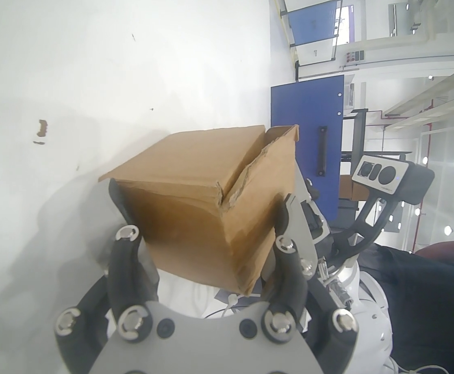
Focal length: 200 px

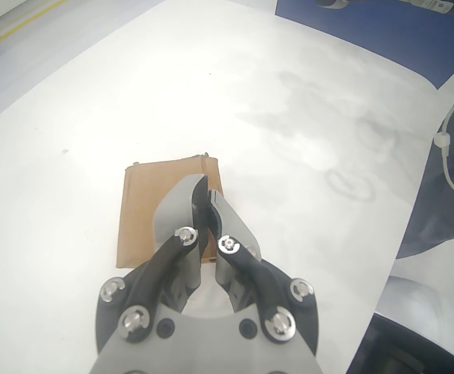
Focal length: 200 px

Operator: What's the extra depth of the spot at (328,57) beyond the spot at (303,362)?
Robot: ~299 mm
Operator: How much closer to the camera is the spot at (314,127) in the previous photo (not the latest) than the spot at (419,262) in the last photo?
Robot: 259 mm
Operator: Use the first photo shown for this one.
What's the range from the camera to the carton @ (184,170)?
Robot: ~96 mm
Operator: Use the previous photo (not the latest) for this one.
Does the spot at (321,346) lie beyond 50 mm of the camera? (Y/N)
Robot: Y
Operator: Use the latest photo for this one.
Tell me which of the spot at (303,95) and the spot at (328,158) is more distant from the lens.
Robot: the spot at (303,95)
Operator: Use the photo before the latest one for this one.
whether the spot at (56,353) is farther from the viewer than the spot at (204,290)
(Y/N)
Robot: N
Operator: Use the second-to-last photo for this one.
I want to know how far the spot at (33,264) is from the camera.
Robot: ~78 mm
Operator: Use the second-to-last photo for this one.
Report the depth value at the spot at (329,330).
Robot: ~67 mm
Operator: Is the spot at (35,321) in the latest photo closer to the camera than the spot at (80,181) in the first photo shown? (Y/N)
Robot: N
